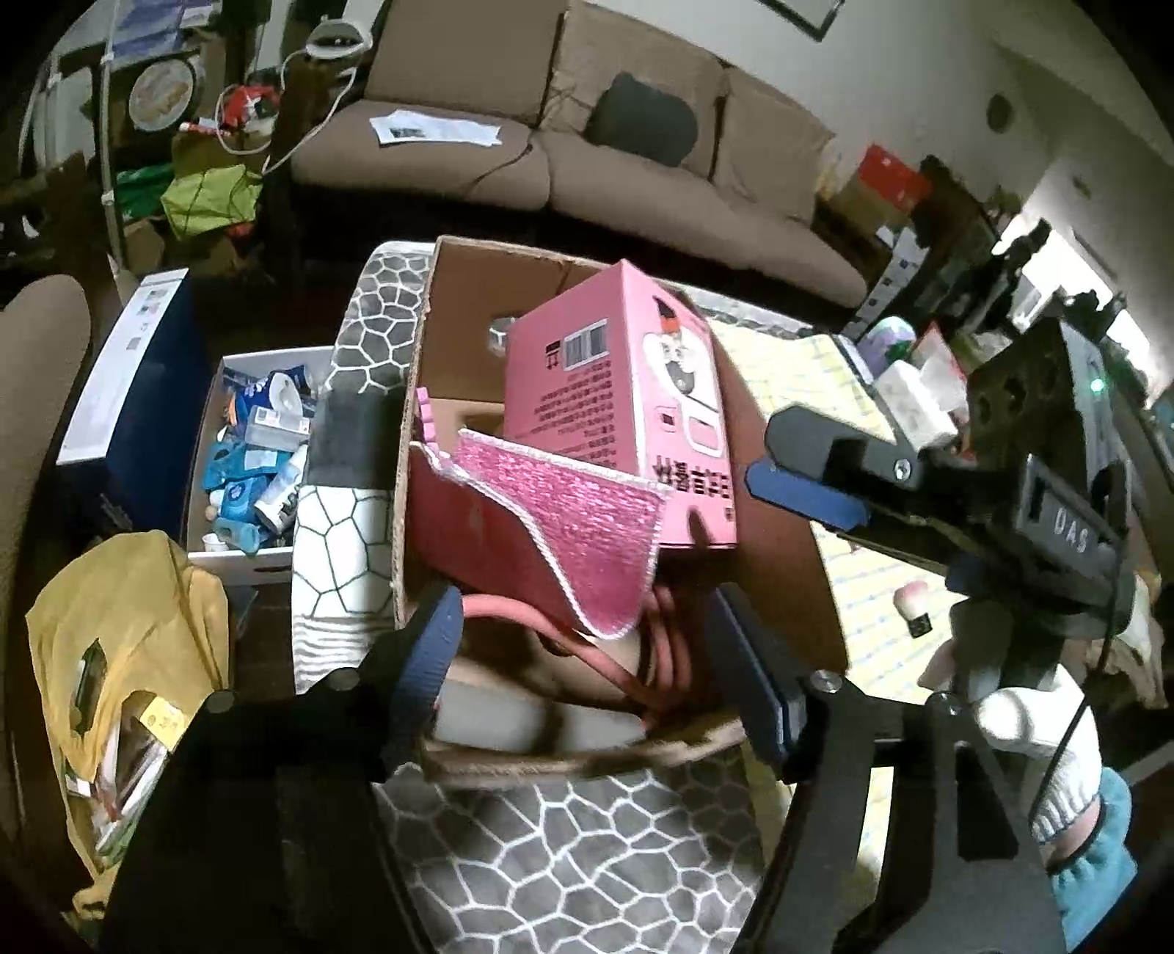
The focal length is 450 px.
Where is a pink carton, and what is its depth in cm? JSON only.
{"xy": [624, 397], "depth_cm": 21.1}
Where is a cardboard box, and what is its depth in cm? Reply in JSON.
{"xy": [775, 570], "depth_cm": 23.0}
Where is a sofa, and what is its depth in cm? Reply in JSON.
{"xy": [588, 147], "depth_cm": 105.3}
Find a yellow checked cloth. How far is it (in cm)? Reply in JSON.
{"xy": [866, 588], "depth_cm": 42.7}
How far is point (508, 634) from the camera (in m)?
0.280
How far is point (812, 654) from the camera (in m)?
0.191
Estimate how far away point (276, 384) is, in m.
0.613
